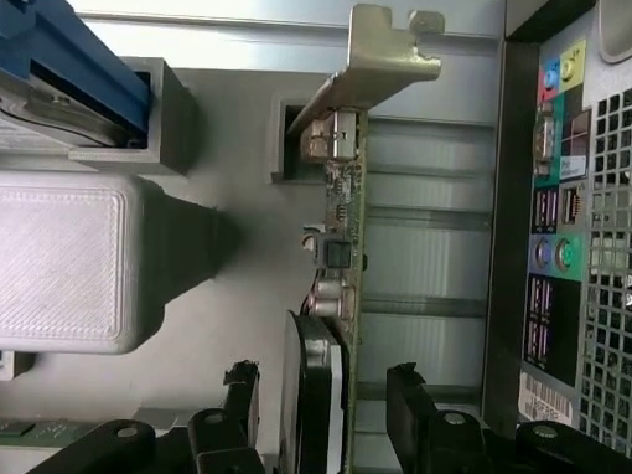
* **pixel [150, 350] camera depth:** 215 mm
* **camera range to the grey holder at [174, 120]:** 187 mm
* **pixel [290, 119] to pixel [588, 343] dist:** 130 mm
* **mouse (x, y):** not found
